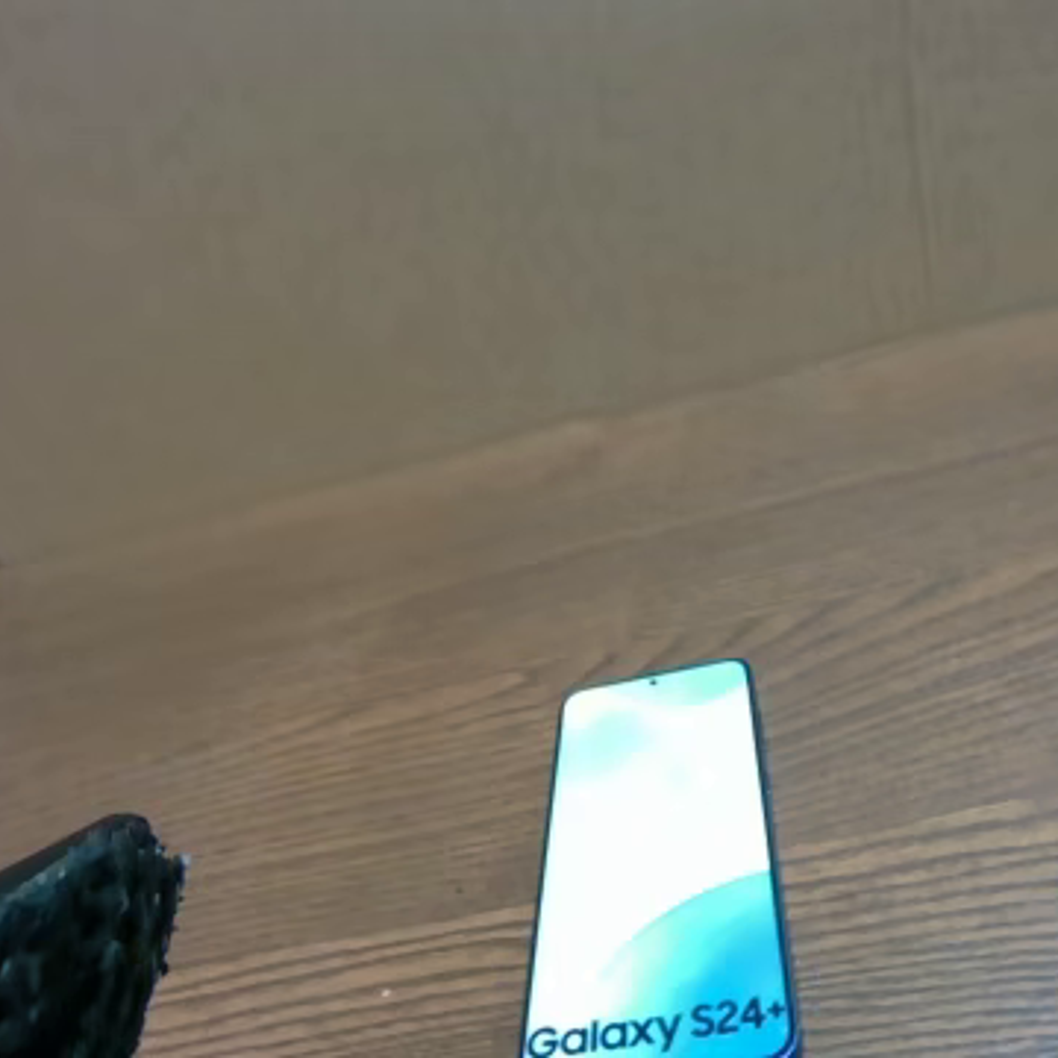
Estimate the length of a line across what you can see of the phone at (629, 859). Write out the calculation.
Real size: about 7.4 cm
Opposite edges: (545, 859), (774, 859)
Size in the image = 774 - 545 = 229 px
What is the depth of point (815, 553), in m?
0.429
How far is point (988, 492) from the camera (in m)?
0.434
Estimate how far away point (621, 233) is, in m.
0.572
